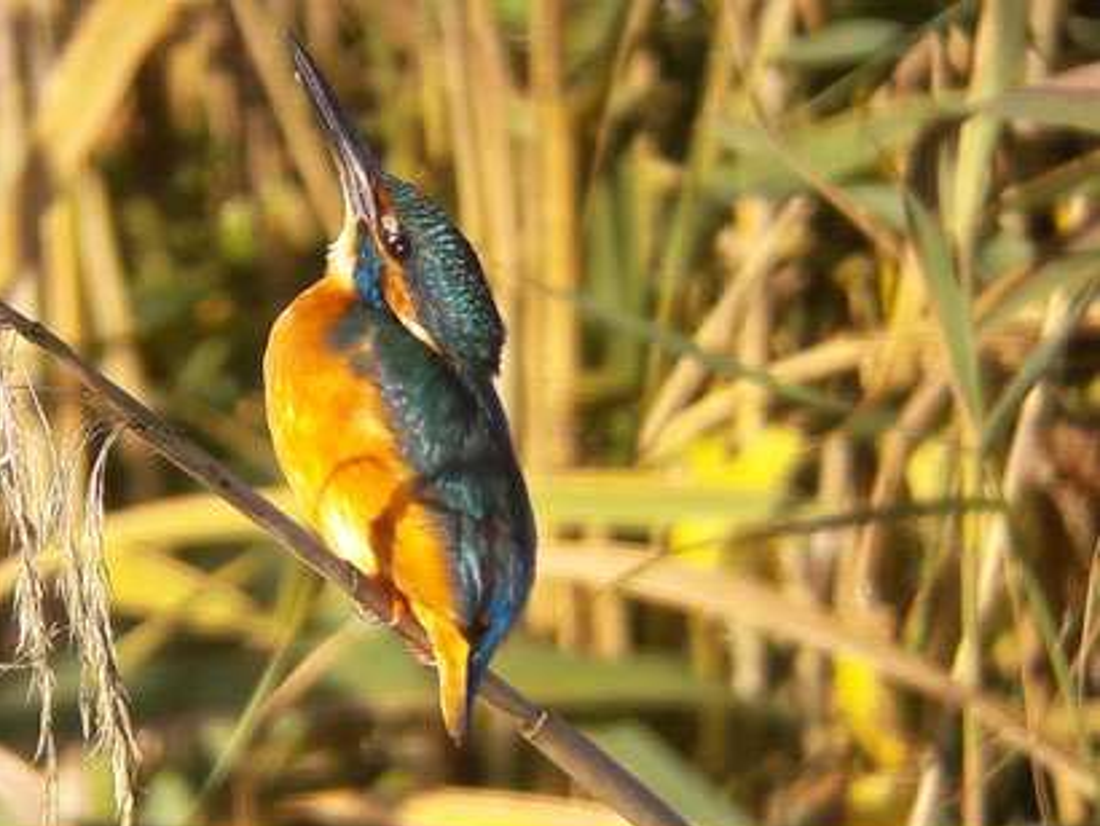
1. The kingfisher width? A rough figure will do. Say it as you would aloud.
Five centimetres
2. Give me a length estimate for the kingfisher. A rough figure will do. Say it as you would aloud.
Sixteen centimetres
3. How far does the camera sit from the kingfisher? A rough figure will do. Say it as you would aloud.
Fifty-six centimetres
